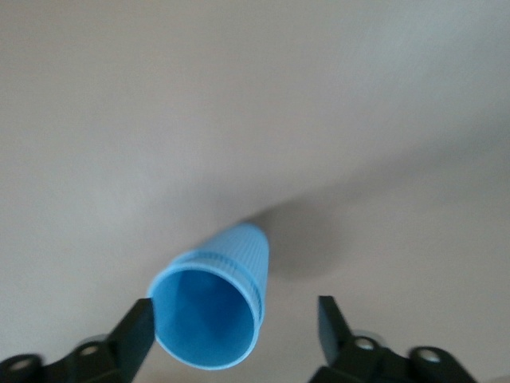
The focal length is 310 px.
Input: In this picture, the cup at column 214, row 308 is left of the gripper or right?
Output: left
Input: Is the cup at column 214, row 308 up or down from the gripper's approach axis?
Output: down
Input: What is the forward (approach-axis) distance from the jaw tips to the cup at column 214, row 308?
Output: about 0.10 m
